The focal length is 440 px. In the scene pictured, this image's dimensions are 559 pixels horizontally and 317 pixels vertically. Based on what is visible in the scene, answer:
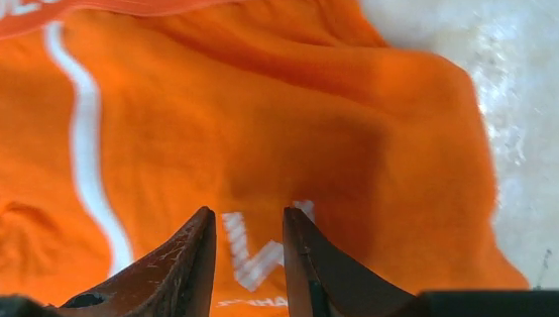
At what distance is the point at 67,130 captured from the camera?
173 millimetres

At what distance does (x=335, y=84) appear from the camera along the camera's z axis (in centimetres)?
14.9

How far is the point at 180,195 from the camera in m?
0.171

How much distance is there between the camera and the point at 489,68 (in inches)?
5.67

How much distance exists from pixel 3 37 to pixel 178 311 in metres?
0.150

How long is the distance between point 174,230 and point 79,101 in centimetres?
6.4

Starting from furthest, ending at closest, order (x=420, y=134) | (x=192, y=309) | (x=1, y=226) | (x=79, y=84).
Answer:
(x=1, y=226) > (x=79, y=84) > (x=420, y=134) > (x=192, y=309)

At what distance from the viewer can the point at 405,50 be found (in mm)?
142

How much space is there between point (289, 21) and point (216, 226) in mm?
81

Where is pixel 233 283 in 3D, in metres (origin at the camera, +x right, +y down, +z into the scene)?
(-0.018, 0.049, 0.173)

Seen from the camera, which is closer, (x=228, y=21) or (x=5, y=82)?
(x=228, y=21)

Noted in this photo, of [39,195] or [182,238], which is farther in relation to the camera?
[39,195]

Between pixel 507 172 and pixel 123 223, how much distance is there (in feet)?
0.481

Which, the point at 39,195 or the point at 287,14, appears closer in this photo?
the point at 287,14

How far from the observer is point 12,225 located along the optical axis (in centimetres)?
19.1

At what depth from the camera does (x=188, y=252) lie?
100 mm

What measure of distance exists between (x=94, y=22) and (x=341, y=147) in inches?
4.00

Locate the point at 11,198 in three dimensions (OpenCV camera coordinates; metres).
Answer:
(-0.118, 0.018, 0.187)

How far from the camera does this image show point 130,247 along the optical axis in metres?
0.181

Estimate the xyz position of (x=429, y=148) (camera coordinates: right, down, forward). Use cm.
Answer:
(4.9, -0.3, 14.4)

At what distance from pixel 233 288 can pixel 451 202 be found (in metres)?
0.088

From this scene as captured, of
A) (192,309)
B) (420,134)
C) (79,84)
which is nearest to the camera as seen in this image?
(192,309)

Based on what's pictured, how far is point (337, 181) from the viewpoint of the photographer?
0.154m
